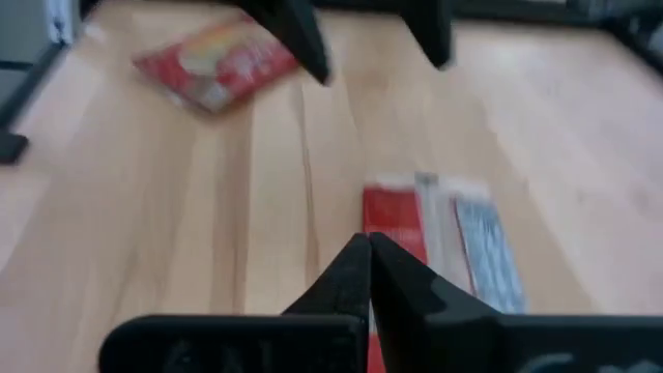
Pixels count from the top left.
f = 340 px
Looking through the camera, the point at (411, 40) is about 42 centimetres away.
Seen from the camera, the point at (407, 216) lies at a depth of 25 centimetres.
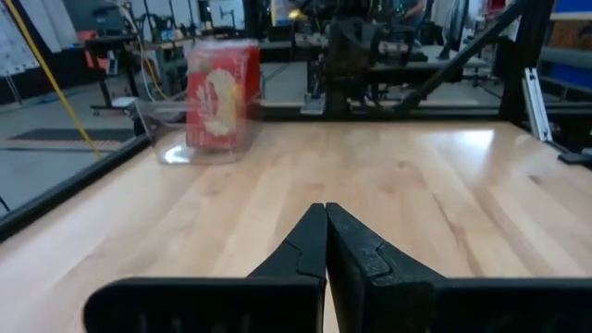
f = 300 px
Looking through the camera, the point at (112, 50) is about 410 centimetres away.
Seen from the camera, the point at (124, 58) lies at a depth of 422 centimetres.
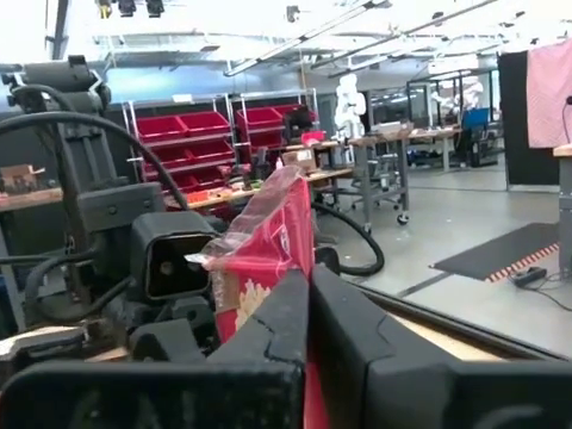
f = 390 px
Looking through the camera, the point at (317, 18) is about 475 centimetres away.
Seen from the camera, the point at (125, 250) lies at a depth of 28 centimetres.
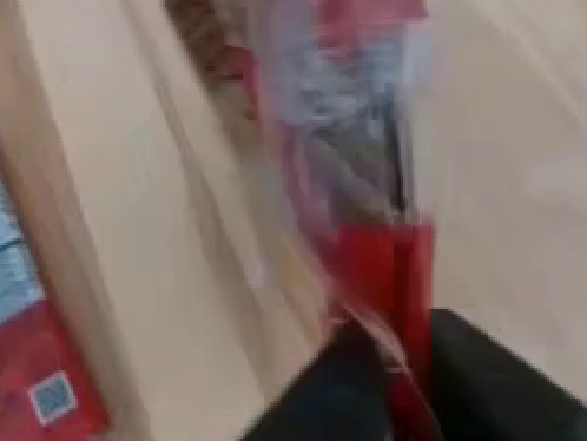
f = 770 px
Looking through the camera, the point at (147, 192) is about 27 centimetres away.
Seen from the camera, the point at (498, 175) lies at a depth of 23 centimetres.
